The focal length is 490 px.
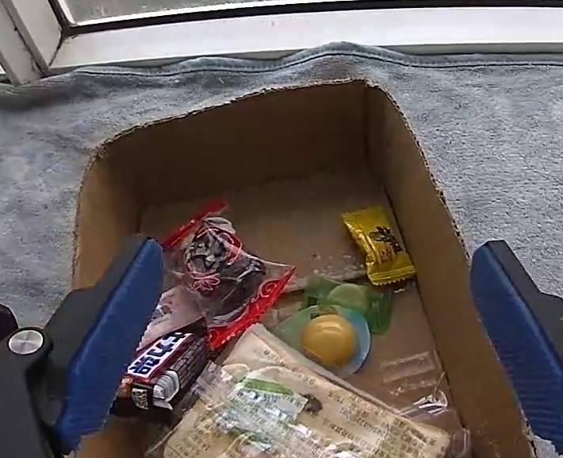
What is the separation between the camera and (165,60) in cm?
37.0

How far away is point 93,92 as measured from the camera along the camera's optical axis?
377mm

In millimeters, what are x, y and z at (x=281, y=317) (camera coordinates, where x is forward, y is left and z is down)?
(257, 0, 47)

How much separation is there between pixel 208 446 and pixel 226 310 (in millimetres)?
68

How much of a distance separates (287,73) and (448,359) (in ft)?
0.75

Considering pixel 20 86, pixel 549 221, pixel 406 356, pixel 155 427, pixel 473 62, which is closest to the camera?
pixel 155 427

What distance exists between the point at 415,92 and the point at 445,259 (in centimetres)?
15.7

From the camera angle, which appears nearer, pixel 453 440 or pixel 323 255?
pixel 453 440

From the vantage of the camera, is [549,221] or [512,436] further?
[549,221]

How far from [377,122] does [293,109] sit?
4.7cm

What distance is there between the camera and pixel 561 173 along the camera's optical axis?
0.27 meters

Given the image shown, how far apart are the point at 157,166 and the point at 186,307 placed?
0.281 feet

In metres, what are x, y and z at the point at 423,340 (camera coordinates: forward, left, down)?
(0.240, -0.070, 0.060)

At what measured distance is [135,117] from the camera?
0.36 metres

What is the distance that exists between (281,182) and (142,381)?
15.1 cm

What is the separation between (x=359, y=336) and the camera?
0.24m

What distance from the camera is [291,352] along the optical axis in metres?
0.21

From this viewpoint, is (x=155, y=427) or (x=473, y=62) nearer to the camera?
(x=155, y=427)

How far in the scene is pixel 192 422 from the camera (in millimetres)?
194

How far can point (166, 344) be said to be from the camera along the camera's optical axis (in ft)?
0.77

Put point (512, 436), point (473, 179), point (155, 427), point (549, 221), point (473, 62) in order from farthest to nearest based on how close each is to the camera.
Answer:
point (473, 62) > point (473, 179) > point (549, 221) > point (155, 427) > point (512, 436)

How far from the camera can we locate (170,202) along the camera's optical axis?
0.30m

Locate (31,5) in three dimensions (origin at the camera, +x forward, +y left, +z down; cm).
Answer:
(34.6, 21.9, -17.6)
